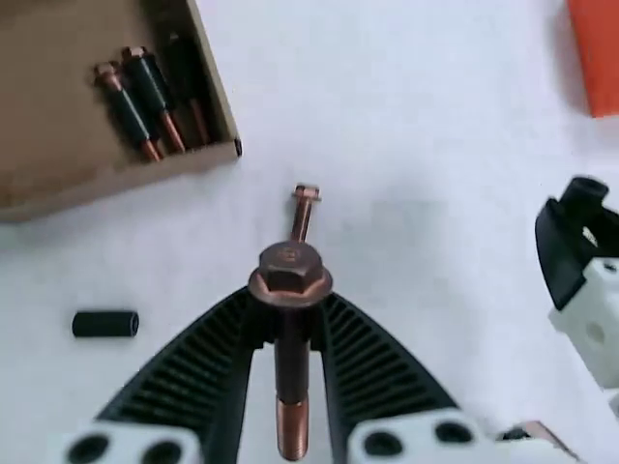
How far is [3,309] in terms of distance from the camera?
276mm

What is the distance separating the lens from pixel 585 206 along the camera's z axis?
0.761 ft

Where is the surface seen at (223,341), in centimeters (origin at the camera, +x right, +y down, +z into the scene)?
(-2.0, 2.6, 10.3)

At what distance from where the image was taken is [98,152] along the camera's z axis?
288 millimetres

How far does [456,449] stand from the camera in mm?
71

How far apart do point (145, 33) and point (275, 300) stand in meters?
0.260

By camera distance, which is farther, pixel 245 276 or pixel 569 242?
pixel 245 276

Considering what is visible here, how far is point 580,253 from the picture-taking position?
8.34 inches

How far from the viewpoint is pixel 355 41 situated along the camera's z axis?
1.050 feet

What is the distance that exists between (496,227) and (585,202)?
9.0cm

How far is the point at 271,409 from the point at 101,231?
0.163m

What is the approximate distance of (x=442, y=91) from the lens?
1.064 ft

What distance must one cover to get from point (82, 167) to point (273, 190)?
124 millimetres

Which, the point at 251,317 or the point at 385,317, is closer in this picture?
the point at 251,317

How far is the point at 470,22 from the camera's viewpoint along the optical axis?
0.333 metres

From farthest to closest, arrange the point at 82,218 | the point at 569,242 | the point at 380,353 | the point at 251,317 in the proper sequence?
the point at 82,218 → the point at 569,242 → the point at 251,317 → the point at 380,353

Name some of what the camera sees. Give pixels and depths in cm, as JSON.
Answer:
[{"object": "copper-coloured bolt", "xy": [290, 280], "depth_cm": 11.9}, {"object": "white counter", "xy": [435, 117], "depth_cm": 32.2}, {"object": "cardboard box", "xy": [125, 183], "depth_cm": 26.5}, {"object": "loose black sleeve", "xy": [106, 324], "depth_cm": 26.9}]

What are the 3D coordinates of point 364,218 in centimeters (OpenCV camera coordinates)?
(3.8, -0.9, 30.9)
